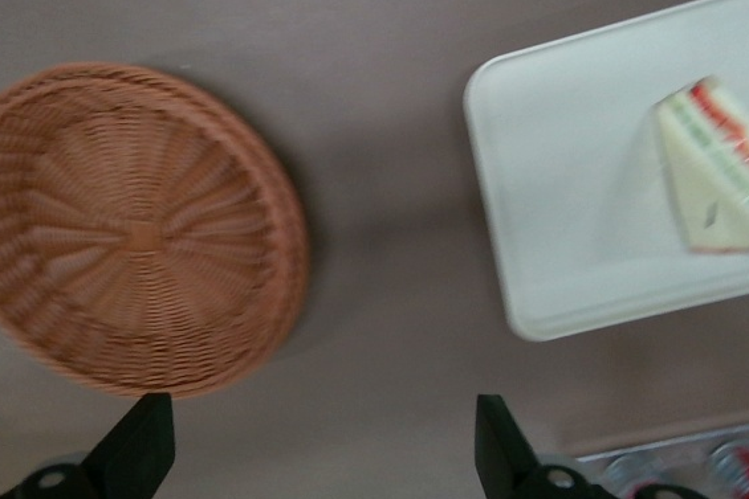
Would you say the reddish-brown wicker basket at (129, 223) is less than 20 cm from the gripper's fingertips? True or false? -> False.
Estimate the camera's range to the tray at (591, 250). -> 46.9 cm.
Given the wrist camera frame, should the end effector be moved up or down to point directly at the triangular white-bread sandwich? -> Up.
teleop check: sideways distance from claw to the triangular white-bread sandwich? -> Right: 28.7 cm.
